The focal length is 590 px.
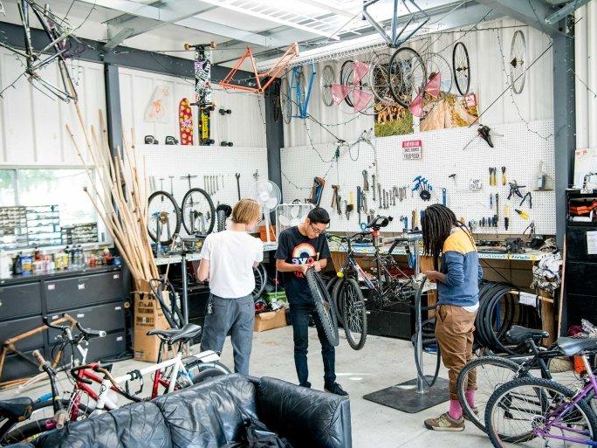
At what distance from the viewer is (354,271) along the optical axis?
6.26 m

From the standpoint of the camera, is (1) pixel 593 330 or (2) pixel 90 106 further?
(2) pixel 90 106

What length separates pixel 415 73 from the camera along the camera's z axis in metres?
7.04

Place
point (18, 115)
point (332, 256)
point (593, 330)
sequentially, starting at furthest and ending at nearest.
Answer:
point (332, 256) > point (18, 115) > point (593, 330)

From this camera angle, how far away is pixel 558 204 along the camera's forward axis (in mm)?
5779

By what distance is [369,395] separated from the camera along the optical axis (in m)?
4.78

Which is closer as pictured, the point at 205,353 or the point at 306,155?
the point at 205,353

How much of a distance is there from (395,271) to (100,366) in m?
4.42

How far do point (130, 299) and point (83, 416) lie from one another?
317 cm

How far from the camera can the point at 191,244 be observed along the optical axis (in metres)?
7.02

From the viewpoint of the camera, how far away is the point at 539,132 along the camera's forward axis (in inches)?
239

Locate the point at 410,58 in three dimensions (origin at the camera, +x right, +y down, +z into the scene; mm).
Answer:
(1337, -1966, 6987)

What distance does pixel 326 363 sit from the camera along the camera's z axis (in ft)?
15.2

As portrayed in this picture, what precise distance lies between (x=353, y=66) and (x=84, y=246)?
3.98 meters

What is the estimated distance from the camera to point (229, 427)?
3.10 m

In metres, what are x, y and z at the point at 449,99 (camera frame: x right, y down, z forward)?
(1.75, -1.45, 6.78)

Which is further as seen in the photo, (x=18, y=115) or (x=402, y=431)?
(x=18, y=115)

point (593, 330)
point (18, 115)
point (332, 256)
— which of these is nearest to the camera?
point (593, 330)

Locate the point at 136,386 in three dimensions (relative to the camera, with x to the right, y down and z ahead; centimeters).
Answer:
(-147, 147, 536)

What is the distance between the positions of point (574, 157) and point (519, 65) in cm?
118

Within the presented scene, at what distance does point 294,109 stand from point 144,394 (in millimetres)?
4791

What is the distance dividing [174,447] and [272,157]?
6.12m

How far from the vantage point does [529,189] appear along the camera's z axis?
6176mm
